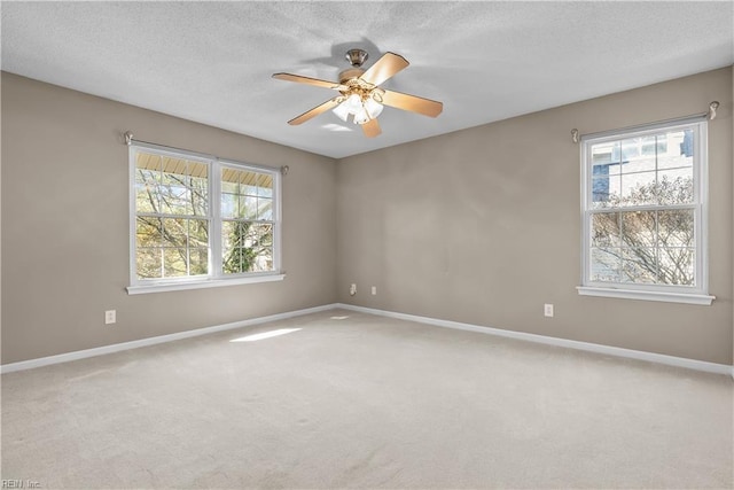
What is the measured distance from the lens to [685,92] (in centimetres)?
302

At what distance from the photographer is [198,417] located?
2.19m

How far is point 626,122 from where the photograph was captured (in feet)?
10.8

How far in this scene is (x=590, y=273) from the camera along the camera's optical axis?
3.56 meters

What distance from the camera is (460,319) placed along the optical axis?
4.43 m

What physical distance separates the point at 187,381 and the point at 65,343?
4.65 feet

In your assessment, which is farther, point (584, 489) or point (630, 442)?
point (630, 442)

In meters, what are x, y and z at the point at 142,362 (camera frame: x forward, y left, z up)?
(3.18, 2.00, -1.04)

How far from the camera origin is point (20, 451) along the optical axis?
181cm

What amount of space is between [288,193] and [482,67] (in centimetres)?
313

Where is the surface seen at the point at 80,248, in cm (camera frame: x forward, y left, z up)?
(329, 264, -3)

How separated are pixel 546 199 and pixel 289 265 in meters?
3.39

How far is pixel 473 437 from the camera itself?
6.40 ft

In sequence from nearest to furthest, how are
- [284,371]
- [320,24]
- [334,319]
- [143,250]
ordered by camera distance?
[320,24], [284,371], [143,250], [334,319]

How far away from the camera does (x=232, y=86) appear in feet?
10.4

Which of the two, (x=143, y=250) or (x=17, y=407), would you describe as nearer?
(x=17, y=407)

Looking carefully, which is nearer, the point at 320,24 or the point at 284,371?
the point at 320,24

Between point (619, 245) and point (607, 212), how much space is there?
33 centimetres

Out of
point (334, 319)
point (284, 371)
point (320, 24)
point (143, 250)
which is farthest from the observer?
point (334, 319)

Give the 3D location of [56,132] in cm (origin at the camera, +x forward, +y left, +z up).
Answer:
(317, 275, 100)

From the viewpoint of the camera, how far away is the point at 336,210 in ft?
19.1

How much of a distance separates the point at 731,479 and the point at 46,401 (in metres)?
3.87

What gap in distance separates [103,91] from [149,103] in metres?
0.38
